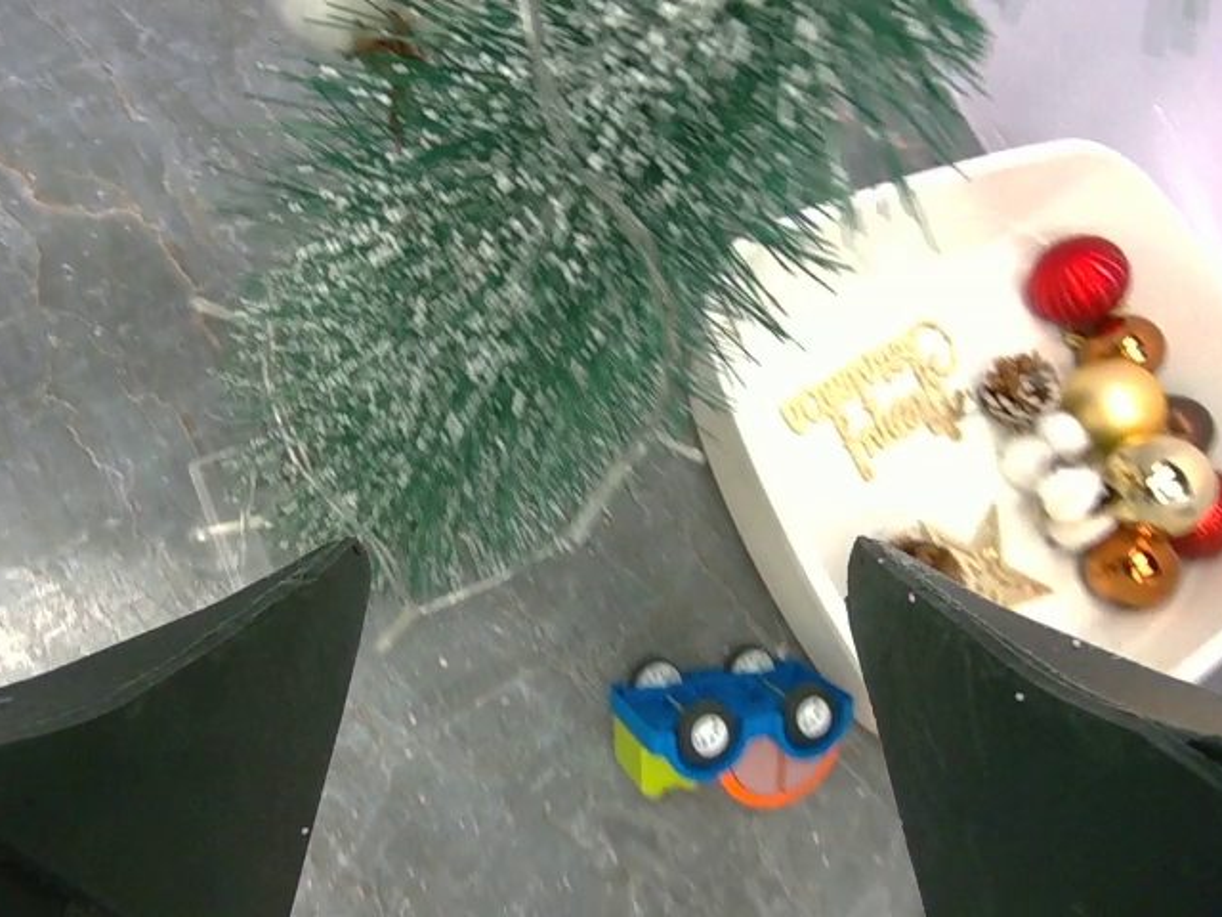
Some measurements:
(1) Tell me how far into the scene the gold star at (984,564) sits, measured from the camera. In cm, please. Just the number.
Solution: 45.7
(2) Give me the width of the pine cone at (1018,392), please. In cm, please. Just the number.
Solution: 3.9
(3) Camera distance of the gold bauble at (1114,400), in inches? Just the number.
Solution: 18.5
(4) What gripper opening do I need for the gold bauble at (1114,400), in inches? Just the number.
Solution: 2.0
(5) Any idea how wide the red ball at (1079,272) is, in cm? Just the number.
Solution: 5.6
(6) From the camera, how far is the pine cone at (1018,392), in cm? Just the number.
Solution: 46.7
